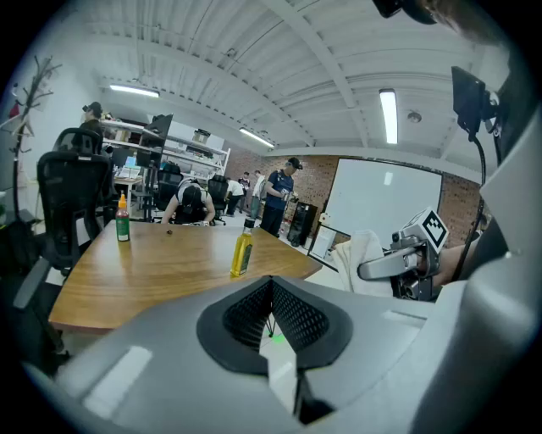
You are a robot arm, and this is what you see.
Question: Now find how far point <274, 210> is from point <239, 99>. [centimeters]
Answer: My estimate is 255.8 centimeters.

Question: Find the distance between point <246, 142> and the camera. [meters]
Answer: Somewhere near 4.224 meters.

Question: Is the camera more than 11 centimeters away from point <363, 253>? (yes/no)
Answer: yes

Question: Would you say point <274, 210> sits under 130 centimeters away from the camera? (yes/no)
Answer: no

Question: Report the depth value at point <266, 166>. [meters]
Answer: 4.715 meters, roughly.

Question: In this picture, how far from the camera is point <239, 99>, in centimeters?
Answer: Roughly 218.2 centimeters from the viewpoint.

